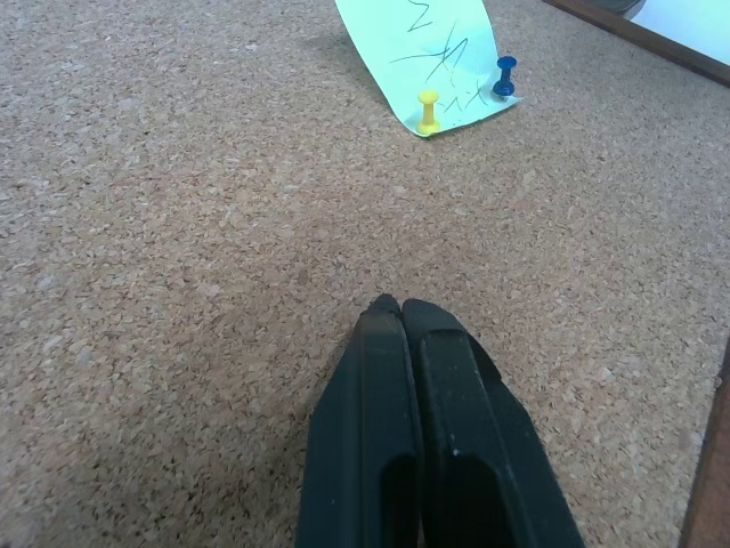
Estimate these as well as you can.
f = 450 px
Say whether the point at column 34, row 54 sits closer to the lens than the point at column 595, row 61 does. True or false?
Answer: true
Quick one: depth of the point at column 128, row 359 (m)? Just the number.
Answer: 0.092
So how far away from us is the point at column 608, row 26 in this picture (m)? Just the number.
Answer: 0.228
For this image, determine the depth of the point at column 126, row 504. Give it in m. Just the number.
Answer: 0.078
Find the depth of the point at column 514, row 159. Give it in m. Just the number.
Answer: 0.151
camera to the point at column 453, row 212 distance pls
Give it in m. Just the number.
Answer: 0.132
